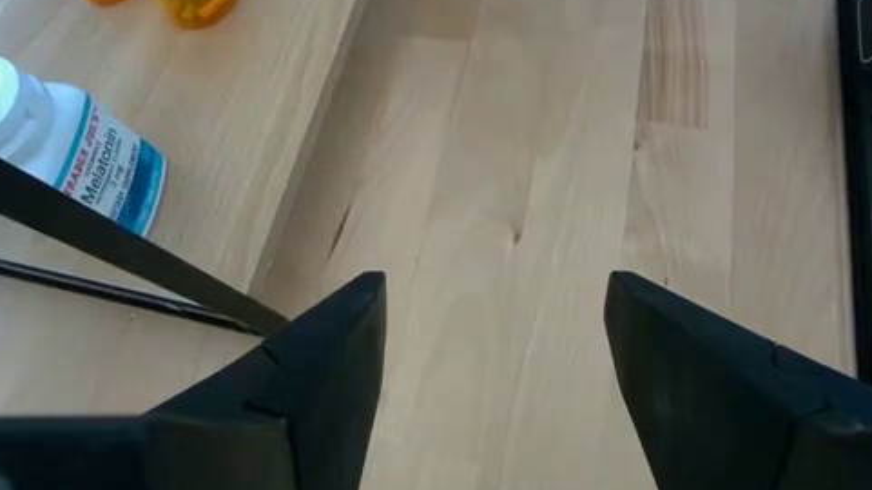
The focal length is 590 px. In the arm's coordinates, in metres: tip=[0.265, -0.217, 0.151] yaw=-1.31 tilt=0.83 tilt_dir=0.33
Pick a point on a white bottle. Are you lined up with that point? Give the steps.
White bottle: pixel (29, 118)
Where the gripper would land, going straight down: (497, 419)
Offset right in the picture ≈ -0.154 m
Offset up in the picture ≈ 0.085 m
Picture right, in the arm's axes = (cos(yaw), sin(yaw)) = (cos(-1.31), sin(-1.31)) = (0.258, -0.966)
Picture up, in the arm's axes = (-sin(yaw), cos(yaw)) = (0.966, 0.258)
Move = offset right × picture right + offset up × picture up = -0.154 × (0.258, -0.966) + 0.085 × (0.966, 0.258) = (0.042, 0.171) m
New position = tip + move = (0.265, -0.217) + (0.042, 0.171) = (0.307, -0.046) m
Length of the move = √(0.042² + 0.171²) = 0.176 m
Lined up (within 0.02 m)? 0.176 ≥ 0.02, so no
